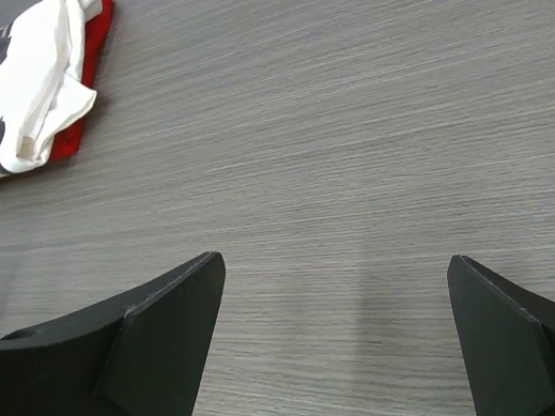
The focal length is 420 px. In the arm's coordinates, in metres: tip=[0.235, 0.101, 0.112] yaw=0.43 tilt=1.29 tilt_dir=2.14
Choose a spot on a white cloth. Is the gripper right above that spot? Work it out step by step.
White cloth: pixel (43, 98)
Where the gripper would land: (413, 310)
Offset right in the image ≈ -0.341 m
Offset up in the image ≈ 0.219 m
Image right, in the arm's axes = (cos(yaw), sin(yaw)) = (cos(0.43), sin(0.43)) = (0.909, 0.417)
Image up, in the arm's axes = (-sin(yaw), cos(yaw)) = (-0.417, 0.909)
Move = offset right * image right + offset up * image up = -0.341 * (0.909, 0.417) + 0.219 * (-0.417, 0.909) = (-0.401, 0.057) m
Target = tip + move = (0.235, 0.101) + (-0.401, 0.057) = (-0.166, 0.158) m
Distance to move = sqrt((-0.401)^2 + 0.057^2) = 0.405 m
Lined up (within 0.02 m)? 0.405 >= 0.02, so no
